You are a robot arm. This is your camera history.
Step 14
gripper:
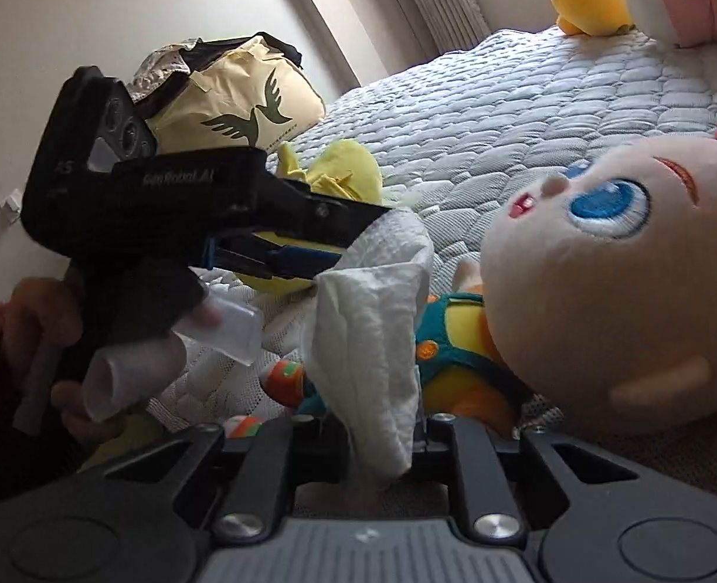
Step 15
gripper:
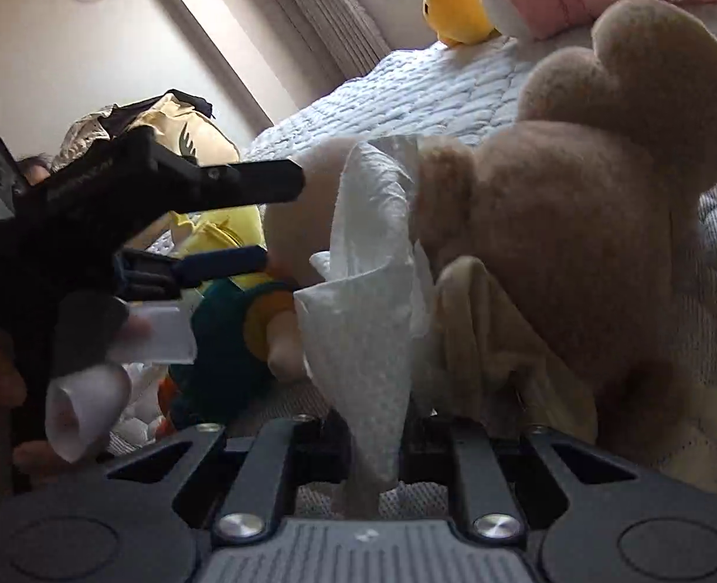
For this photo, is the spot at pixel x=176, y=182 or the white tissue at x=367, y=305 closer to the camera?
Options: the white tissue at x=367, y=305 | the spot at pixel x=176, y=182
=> the white tissue at x=367, y=305
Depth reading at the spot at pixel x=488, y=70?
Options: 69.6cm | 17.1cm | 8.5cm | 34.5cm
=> 69.6cm
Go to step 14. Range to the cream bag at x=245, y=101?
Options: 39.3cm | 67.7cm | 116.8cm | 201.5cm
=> 116.8cm
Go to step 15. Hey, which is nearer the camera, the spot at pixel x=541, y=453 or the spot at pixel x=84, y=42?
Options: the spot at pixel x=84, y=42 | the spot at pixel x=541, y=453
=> the spot at pixel x=541, y=453
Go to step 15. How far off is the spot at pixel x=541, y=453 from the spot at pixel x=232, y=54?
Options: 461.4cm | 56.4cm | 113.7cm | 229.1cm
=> 229.1cm
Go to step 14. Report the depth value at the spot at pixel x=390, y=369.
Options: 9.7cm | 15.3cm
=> 9.7cm
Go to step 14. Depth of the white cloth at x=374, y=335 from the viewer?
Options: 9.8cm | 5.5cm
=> 9.8cm
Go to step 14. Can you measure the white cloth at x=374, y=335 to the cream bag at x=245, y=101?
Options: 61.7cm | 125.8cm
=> 125.8cm
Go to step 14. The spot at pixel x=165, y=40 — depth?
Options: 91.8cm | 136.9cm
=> 136.9cm
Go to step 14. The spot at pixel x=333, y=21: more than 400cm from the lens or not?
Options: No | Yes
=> No
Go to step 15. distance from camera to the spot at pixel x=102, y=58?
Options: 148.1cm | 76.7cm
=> 148.1cm
